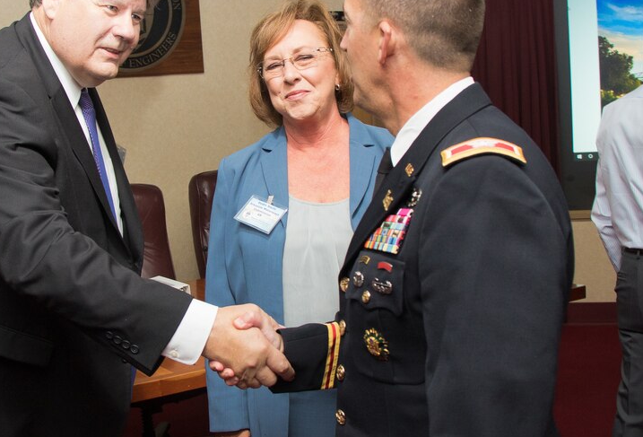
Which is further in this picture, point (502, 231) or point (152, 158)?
point (152, 158)

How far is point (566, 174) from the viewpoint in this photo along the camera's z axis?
20.5ft

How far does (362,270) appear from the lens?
4.43 feet

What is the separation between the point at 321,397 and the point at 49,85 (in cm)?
98

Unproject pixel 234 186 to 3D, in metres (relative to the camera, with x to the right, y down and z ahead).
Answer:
(-0.23, -0.08, 2.28)

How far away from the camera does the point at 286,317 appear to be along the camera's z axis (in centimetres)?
218

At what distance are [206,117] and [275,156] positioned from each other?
11.9 ft

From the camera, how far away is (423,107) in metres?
1.36

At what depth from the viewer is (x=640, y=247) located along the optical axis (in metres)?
2.79

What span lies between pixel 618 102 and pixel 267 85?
3.99 feet

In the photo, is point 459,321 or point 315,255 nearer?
point 459,321

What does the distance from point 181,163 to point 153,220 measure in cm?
119

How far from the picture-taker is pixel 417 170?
131 centimetres

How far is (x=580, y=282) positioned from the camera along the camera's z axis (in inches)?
251

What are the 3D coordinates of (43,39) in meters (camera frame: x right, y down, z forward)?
(-0.58, -0.37, 1.84)

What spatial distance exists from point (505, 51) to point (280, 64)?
4098 mm

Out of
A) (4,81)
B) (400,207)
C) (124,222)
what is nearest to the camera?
(400,207)

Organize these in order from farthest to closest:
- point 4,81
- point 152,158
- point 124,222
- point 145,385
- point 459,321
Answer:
point 152,158, point 145,385, point 124,222, point 4,81, point 459,321

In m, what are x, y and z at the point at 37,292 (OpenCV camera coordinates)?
(-0.52, 0.14, 1.62)

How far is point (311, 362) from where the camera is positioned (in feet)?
5.79

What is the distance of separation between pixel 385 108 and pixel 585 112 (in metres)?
5.09

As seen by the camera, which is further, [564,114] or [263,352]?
[564,114]

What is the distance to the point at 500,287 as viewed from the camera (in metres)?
1.09
